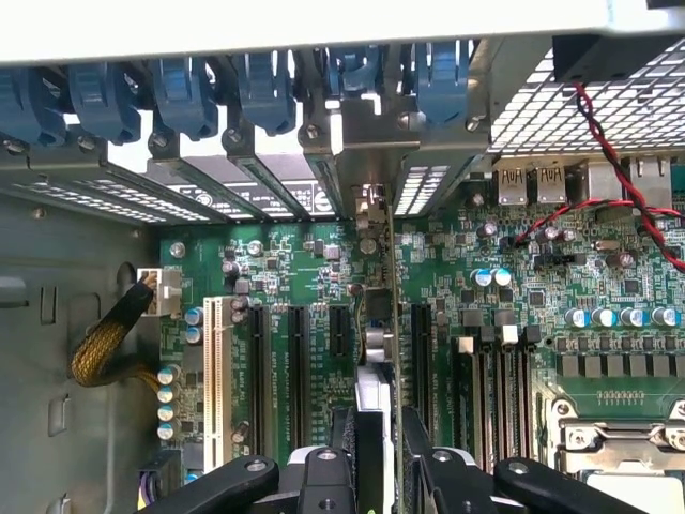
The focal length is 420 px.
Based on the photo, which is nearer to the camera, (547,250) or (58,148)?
(58,148)

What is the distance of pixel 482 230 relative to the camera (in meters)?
0.207

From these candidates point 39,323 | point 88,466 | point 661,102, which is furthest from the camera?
point 88,466

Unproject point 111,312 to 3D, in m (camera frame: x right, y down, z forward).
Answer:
(-0.088, 0.019, 0.160)

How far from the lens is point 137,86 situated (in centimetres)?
10.6

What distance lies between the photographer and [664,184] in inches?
7.03

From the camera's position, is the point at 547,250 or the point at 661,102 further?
the point at 547,250

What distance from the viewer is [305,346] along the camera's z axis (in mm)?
214

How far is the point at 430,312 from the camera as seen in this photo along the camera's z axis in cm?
20.8

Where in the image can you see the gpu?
(378, 353)

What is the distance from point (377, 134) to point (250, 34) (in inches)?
1.79

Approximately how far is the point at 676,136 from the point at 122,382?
0.259 meters

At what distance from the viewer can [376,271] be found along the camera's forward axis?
0.216 metres

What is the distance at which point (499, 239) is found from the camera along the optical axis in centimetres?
21.1

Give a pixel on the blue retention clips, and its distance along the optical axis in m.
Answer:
(182, 92), 0.096 m

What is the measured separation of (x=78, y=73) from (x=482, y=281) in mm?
177

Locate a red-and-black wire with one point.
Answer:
(621, 162)

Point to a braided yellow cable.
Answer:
(103, 343)

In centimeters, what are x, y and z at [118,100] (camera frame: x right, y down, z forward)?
(-5.4, -3.9, 10.0)

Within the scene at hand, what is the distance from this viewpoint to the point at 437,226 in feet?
0.704

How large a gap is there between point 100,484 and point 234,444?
0.197 ft
